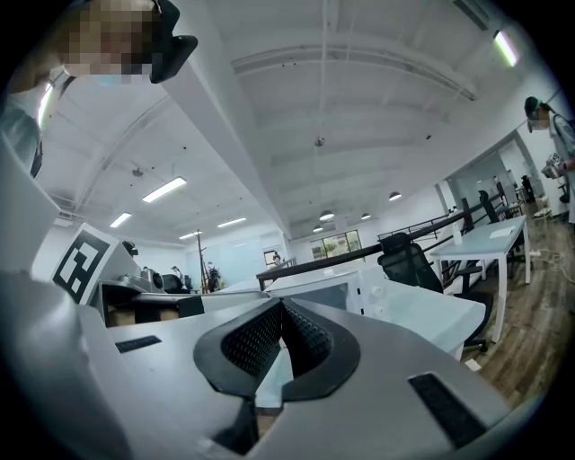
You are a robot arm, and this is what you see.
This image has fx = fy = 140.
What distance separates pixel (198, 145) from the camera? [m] 2.26
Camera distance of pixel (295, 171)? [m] 3.82
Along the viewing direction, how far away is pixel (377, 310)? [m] 0.38
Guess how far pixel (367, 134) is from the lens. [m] 2.80
